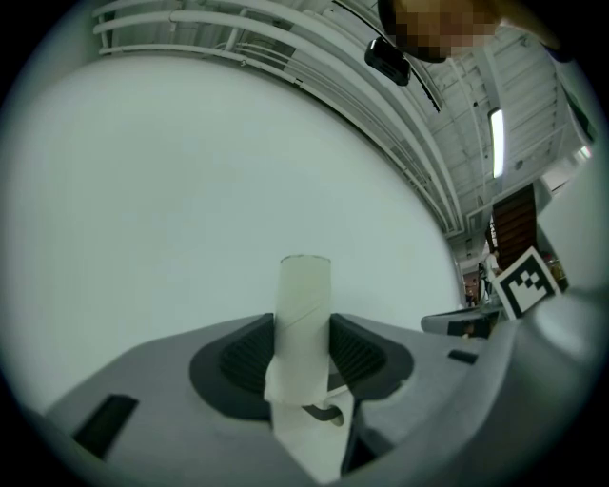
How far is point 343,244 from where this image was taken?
15.31 inches

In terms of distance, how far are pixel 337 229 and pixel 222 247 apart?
294 mm

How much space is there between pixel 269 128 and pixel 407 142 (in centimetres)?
143.1

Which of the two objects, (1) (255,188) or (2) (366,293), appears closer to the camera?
(1) (255,188)

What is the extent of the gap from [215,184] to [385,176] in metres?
1.140

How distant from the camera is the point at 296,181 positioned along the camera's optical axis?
38.5 cm

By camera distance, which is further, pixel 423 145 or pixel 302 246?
pixel 423 145

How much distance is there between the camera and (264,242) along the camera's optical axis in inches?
10.56

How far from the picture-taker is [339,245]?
1.243 ft

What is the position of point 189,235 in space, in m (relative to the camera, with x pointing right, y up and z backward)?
(-0.190, 0.013, -0.200)

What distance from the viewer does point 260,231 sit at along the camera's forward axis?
0.271 meters

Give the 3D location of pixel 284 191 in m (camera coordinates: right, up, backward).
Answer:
(-0.052, 0.129, -0.345)

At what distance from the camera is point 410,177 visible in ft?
4.423

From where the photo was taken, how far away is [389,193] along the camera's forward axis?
2.777ft

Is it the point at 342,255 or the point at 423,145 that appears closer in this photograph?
the point at 342,255

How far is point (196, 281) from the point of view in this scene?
7.27 inches

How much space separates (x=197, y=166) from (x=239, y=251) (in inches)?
8.40
